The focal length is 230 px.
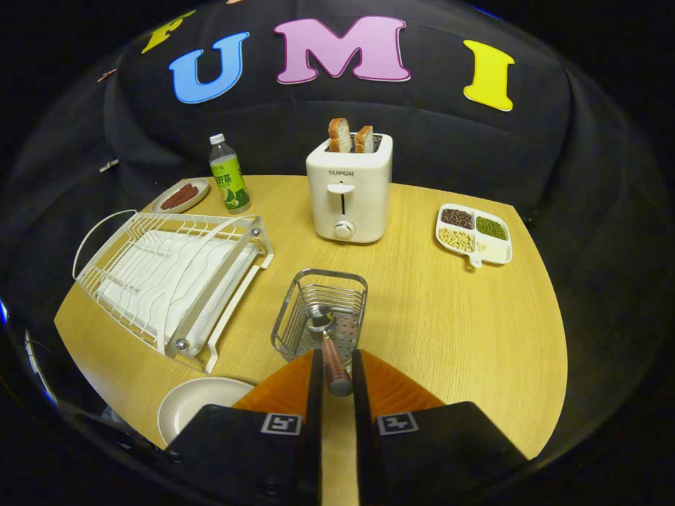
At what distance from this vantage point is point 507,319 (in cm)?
25.9

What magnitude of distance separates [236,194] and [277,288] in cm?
26.0

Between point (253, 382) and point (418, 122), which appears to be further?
point (418, 122)

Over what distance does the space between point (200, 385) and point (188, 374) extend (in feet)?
0.173

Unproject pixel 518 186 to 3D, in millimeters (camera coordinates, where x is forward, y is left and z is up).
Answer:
(552, -575, 253)

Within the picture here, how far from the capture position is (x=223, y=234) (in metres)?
0.400

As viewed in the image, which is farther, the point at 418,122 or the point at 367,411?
the point at 418,122

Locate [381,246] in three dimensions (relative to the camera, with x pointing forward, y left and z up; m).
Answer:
(0.379, -0.072, 0.013)

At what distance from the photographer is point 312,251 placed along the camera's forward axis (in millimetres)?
380

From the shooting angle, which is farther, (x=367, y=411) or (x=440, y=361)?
(x=440, y=361)

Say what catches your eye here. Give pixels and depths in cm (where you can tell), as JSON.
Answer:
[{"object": "dish rack", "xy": [173, 278]}, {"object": "spoon", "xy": [331, 349]}, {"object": "divided tray", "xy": [474, 234], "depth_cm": 37.3}, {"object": "bottle", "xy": [229, 174], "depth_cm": 40.4}, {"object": "toaster", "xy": [348, 196], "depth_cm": 31.6}, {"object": "plate", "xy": [194, 403], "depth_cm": 18.2}]

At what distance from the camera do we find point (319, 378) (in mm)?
104

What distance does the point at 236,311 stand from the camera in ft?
0.982

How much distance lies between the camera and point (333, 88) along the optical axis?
443 millimetres

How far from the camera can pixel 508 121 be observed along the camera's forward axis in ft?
1.340

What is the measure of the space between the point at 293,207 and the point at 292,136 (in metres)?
0.268

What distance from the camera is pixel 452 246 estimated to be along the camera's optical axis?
358 millimetres

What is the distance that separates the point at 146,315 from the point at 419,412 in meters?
0.407
